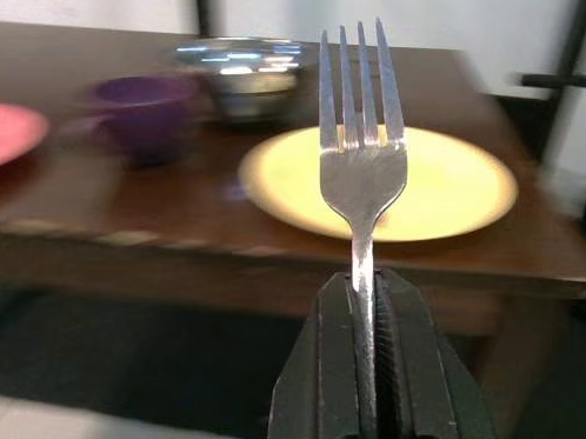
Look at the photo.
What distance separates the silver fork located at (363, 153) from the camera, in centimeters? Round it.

~13 centimeters

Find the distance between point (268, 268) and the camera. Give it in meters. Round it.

~0.34 meters

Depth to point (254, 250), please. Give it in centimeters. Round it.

~34 centimeters

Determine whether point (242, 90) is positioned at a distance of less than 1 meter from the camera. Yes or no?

yes

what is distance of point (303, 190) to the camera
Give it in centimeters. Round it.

~41 centimeters

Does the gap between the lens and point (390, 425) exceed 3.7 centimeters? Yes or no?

yes

